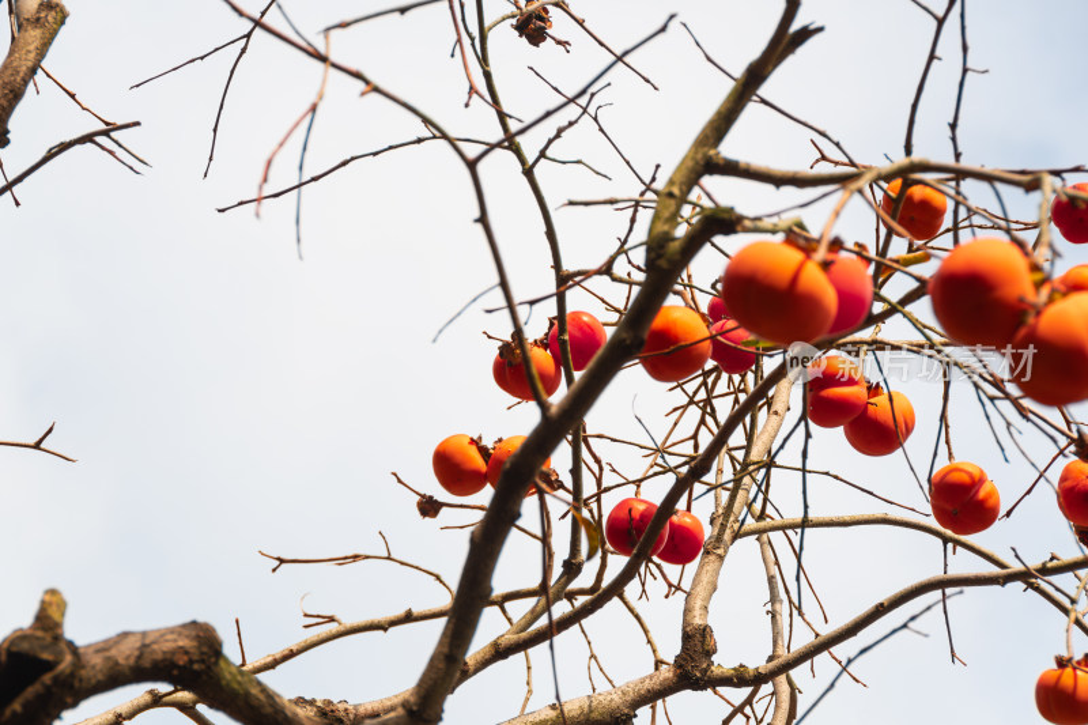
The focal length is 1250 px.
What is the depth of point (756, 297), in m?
0.790
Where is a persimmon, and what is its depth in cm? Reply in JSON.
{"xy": [982, 291], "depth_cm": 76.7}
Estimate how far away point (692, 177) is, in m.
0.874
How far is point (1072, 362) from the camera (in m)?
0.759
